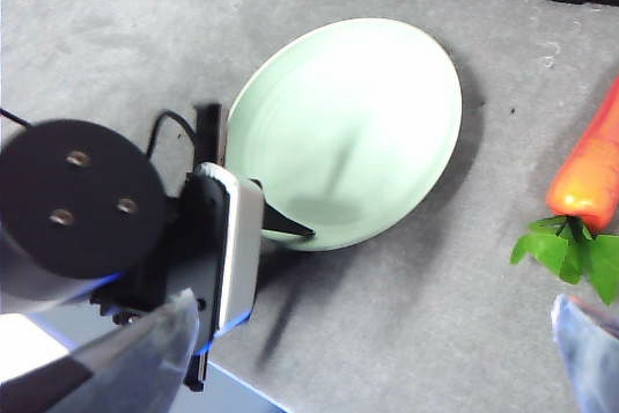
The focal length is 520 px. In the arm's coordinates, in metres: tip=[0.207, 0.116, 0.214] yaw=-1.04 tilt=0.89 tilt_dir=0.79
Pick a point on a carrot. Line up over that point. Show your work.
Carrot: at (602, 154)
Where the gripper would land: (479, 409)
Error right in the picture ≈ 0.089 m
Error up in the picture ≈ 0.136 m
Picture right, in the arm's axes = (cos(yaw), sin(yaw)) = (cos(-1.04), sin(-1.04)) = (0.506, -0.862)
Picture up, in the arm's axes = (-sin(yaw), cos(yaw)) = (0.862, 0.506)
Move = error right × picture right + error up × picture up = 0.089 × (0.506, -0.862) + 0.136 × (0.862, 0.506) = (0.162, -0.008) m
New position = tip + move = (0.207, 0.116) + (0.162, -0.008) = (0.369, 0.108) m
Distance to move = √(0.162² + (-0.008)²) = 0.162 m
Lined up before moving (within 0.02 m)? 0.162 ≥ 0.02, so no
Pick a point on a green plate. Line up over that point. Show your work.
Green plate: at (348, 130)
Where the gripper would land: (479, 409)
Error right in the picture ≈ -0.086 m
Error up in the picture ≈ 0.212 m
Picture right, in the arm's axes = (cos(yaw), sin(yaw)) = (cos(-1.04), sin(-1.04)) = (0.506, -0.862)
Picture up, in the arm's axes = (-sin(yaw), cos(yaw)) = (0.862, 0.506)
Move = error right × picture right + error up × picture up = -0.086 × (0.506, -0.862) + 0.212 × (0.862, 0.506) = (0.139, 0.181) m
New position = tip + move = (0.207, 0.116) + (0.139, 0.181) = (0.346, 0.297) m
Distance to move = √(0.139² + 0.181²) = 0.228 m
Lined up before moving (within 0.02 m)? 0.228 ≥ 0.02, so no
